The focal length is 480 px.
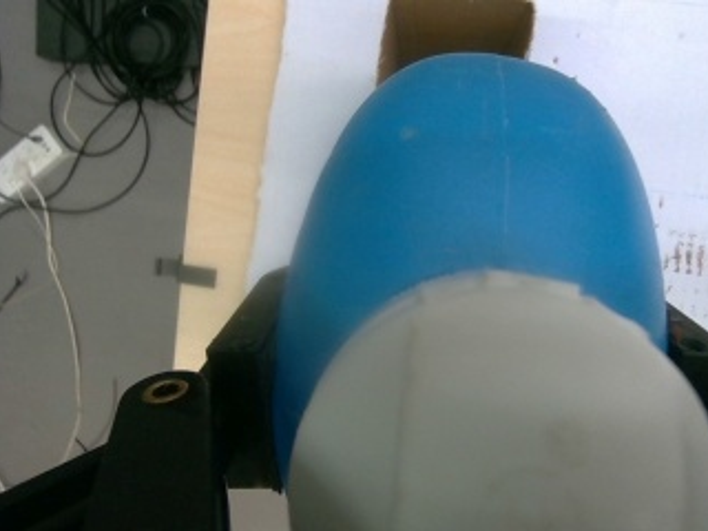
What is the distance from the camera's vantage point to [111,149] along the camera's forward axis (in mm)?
1244

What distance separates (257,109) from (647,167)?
0.401m

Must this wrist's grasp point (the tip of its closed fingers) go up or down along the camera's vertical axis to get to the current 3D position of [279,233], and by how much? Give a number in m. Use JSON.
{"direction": "up", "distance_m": 0.041}

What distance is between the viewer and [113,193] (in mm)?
1255

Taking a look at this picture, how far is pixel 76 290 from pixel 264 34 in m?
1.040

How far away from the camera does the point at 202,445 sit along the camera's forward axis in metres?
0.068

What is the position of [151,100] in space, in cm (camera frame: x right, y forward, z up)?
(-49.1, 121.5, 40.3)

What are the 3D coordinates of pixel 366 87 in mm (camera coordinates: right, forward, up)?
(14, 492, 182)

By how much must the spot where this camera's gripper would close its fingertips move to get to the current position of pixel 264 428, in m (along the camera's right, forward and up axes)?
(-0.035, -0.026, -0.021)

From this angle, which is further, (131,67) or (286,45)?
(131,67)

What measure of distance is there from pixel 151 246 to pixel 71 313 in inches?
11.09

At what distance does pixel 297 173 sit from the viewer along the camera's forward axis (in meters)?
0.510

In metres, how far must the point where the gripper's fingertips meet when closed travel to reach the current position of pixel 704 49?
0.498

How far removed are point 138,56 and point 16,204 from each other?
500 millimetres

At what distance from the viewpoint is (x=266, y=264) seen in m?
0.523

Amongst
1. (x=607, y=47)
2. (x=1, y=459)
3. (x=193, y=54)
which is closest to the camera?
(x=607, y=47)

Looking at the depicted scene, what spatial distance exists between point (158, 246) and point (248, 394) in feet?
4.123

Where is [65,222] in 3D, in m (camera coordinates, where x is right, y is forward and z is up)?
(-0.730, 1.281, 0.110)

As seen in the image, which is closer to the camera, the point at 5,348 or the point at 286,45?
the point at 286,45

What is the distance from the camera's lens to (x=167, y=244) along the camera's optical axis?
1.245 metres

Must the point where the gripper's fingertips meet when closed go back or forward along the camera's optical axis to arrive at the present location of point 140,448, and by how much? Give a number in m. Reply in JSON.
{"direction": "back", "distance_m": 0.044}

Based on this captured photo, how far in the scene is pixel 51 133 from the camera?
4.144 ft

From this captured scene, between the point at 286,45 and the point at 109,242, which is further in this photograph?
the point at 109,242

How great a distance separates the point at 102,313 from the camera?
1.287m

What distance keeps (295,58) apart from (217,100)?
9.6 cm

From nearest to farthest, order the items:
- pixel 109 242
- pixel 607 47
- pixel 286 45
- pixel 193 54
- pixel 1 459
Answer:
pixel 607 47 < pixel 286 45 < pixel 193 54 < pixel 109 242 < pixel 1 459

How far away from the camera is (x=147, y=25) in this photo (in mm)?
1176
